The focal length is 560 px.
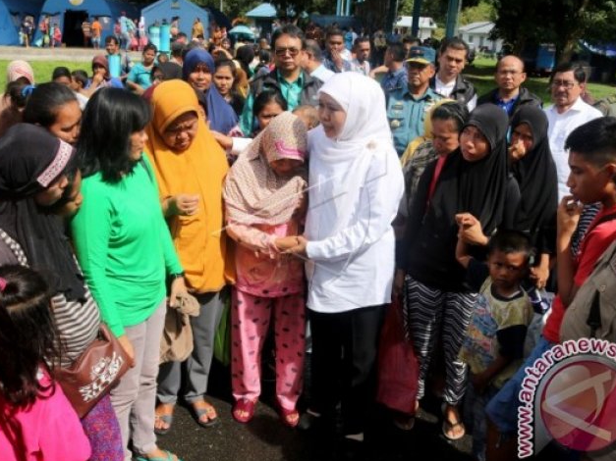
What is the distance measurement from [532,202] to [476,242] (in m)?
0.59

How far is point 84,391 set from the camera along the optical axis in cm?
203

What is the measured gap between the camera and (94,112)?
2.21 meters

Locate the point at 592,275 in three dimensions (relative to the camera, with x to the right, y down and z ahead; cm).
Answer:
(91, 14, 181)

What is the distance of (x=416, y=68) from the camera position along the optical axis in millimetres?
4988

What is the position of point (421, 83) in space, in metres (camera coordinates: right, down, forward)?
(1.00, -1.29, 4.98)

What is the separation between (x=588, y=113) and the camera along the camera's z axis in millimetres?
4524

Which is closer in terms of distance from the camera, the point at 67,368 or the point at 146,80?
the point at 67,368

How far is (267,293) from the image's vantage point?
304 centimetres

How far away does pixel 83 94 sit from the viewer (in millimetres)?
6584

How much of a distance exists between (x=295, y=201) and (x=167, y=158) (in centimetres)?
67

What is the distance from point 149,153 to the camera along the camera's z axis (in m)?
2.73

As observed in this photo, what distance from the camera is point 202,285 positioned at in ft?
9.54

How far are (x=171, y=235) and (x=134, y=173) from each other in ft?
1.78

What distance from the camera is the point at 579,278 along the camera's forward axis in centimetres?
215

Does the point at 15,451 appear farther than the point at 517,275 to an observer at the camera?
No

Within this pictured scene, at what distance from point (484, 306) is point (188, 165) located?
1.61 metres

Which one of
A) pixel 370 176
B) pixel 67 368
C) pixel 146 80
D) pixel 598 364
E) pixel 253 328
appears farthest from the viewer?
pixel 146 80

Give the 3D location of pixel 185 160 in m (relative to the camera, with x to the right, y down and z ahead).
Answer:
(-0.60, -0.35, 2.77)

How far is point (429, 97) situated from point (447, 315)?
2527mm

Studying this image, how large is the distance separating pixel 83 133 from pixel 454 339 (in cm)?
211

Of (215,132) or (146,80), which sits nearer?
(215,132)

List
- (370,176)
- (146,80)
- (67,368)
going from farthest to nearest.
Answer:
1. (146,80)
2. (370,176)
3. (67,368)
